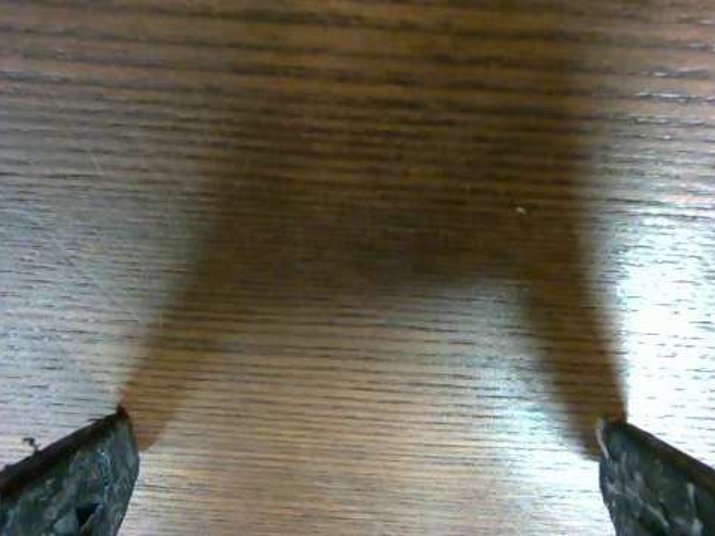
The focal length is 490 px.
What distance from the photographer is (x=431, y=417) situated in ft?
0.306

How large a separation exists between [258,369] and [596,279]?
6.0 centimetres

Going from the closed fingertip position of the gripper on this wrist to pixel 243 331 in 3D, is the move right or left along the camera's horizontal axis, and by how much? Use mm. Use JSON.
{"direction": "left", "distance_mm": 23}

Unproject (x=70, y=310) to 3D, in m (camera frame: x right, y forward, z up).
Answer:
(-0.049, 0.084, -0.007)

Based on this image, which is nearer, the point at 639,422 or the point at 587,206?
the point at 587,206

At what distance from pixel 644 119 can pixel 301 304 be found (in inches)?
2.29

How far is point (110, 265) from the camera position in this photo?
79 mm

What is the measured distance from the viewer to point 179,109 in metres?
0.067

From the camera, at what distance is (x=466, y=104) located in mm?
65

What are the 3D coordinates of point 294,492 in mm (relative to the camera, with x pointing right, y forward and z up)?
(-14, 106, -49)

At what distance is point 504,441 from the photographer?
0.096 m

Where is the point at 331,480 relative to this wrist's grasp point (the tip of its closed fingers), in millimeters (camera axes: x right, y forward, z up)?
(-8, 8, -11)

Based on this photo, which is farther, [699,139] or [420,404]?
[420,404]

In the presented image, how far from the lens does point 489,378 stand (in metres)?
0.088

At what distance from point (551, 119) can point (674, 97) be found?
1.6 cm

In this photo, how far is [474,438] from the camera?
0.314ft

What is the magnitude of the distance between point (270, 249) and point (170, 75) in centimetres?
2.8

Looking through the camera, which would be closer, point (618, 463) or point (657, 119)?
point (657, 119)

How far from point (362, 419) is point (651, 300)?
0.183 ft

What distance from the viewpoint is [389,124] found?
67 millimetres

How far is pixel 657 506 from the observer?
0.248 ft

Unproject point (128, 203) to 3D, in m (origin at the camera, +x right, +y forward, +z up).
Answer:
(-0.035, 0.074, 0.010)

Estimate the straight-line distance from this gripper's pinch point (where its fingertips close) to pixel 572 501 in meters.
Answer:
0.048

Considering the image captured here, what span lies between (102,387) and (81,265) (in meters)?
0.027
